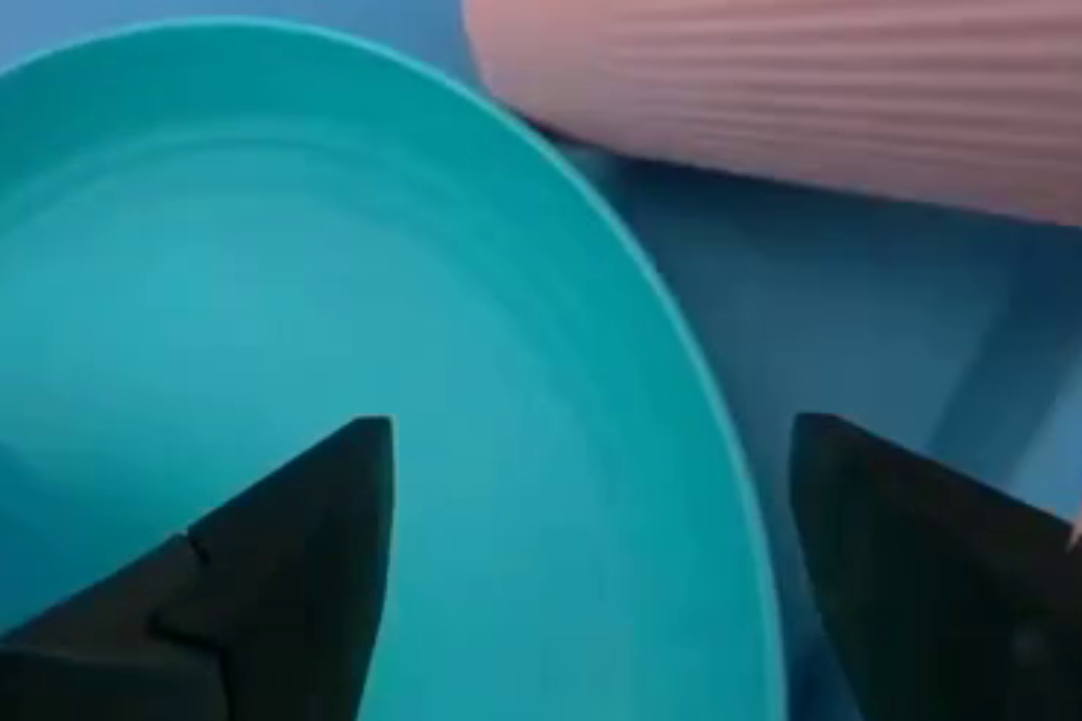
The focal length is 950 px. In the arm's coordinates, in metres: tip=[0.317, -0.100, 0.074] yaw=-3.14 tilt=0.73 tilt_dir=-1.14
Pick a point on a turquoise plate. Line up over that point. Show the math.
Turquoise plate: pixel (435, 285)
Spot straight below the gripper: (682, 496)
Error right in the picture ~ -0.050 m
Error up in the picture ~ 0.045 m
Picture right, in the arm's axes = (cos(yaw), sin(yaw)) = (cos(-3.14), sin(-3.14)) = (-1.000, -0.002)
Picture up, in the arm's axes = (-sin(yaw), cos(yaw)) = (0.002, -1.000)
Move = error right * picture right + error up * picture up = -0.050 * (-1.000, -0.002) + 0.045 * (0.002, -1.000) = (0.050, -0.045) m
Goal = tip + move = (0.317, -0.100) + (0.050, -0.045) = (0.367, -0.145) m
Length of the move = sqrt(0.050**2 + (-0.045)**2) = 0.067 m
Lined up to begin with (within 0.02 m)? 0.067 >= 0.02, so no
